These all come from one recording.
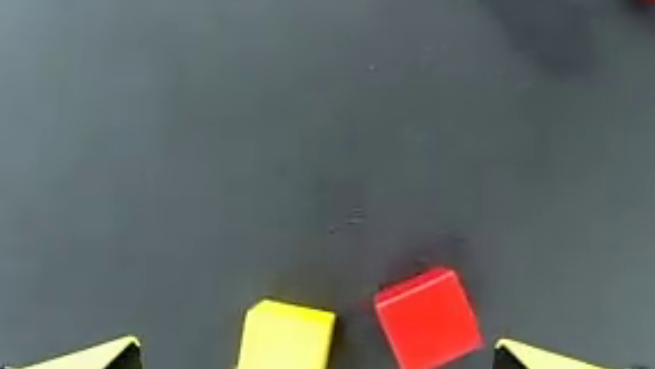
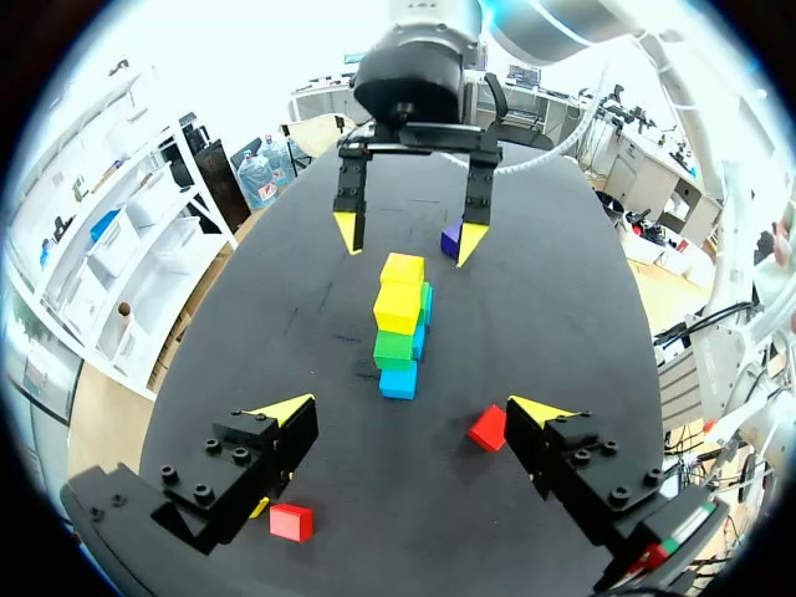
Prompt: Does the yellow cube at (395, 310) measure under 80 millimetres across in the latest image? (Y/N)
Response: Y

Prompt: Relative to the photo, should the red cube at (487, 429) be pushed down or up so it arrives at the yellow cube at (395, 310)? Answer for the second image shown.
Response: up

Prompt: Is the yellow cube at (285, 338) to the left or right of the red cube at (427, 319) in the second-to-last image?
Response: left

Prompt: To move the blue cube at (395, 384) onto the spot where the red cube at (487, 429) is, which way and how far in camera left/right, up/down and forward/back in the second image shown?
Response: right 78 millimetres, down 35 millimetres, back 25 millimetres

